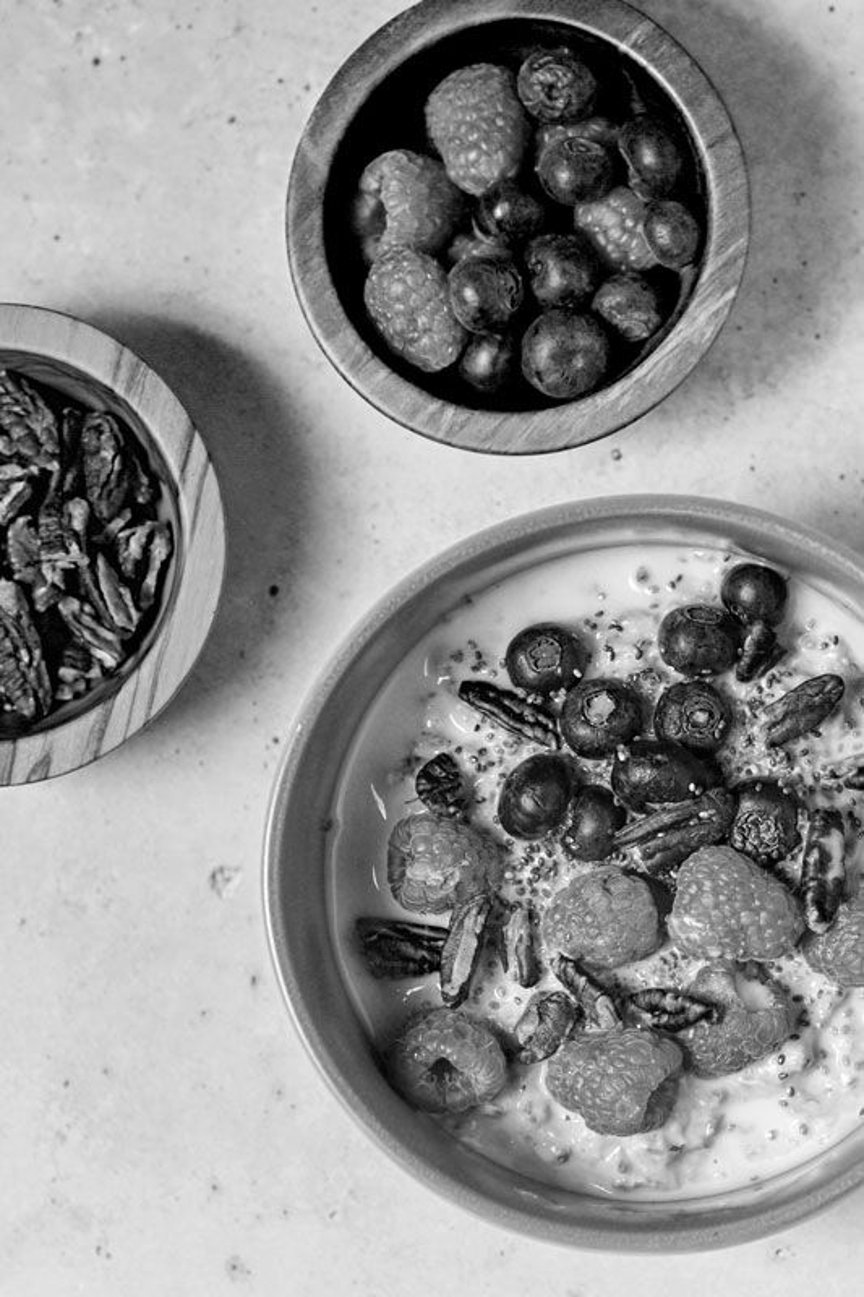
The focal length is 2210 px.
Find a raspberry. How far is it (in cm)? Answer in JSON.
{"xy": [616, 1078], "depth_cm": 37.3}
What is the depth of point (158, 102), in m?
0.410
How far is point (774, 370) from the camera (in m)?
0.399
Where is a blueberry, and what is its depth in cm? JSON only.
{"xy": [658, 774], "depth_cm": 38.0}
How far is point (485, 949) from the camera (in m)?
0.395
